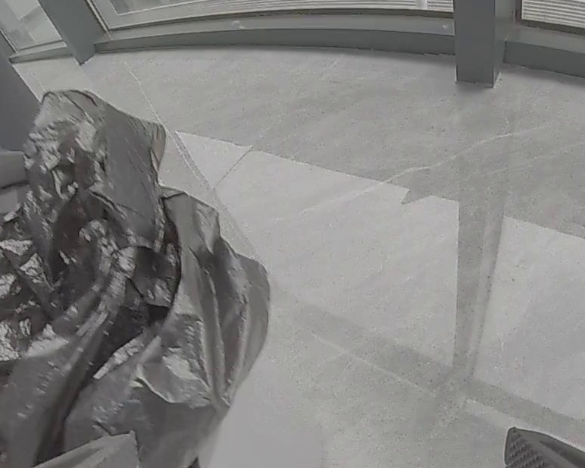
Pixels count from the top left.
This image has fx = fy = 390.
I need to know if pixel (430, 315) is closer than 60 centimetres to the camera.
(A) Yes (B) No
A

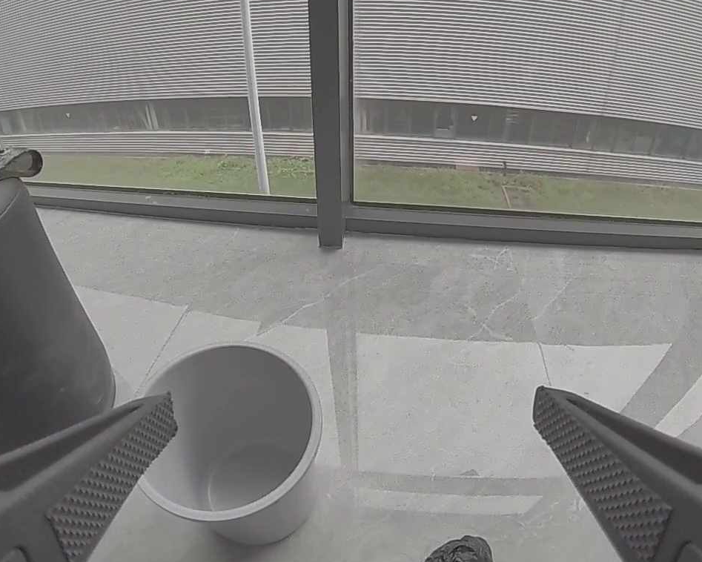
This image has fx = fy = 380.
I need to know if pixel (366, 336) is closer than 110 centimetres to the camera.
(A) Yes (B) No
A

